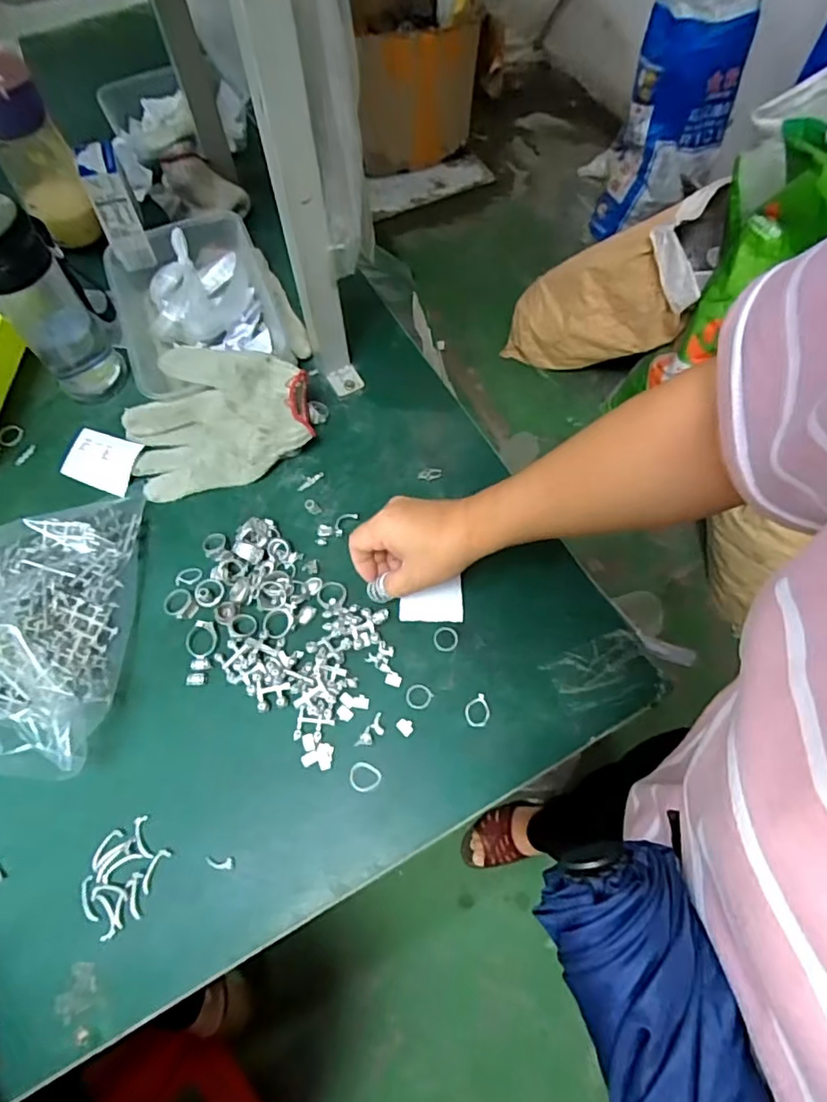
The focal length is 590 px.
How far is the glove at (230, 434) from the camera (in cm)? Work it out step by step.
Opposite edges: (122, 425), (313, 426)
Actual size: about 18.1 cm
Size in pixels = sqrt((313 - 122)^2 + (426 - 425)^2) = 191 px
Distance from the camera = focal length * actual size / size in pixels = 590 * 18.1 / 191 = 55.9 cm
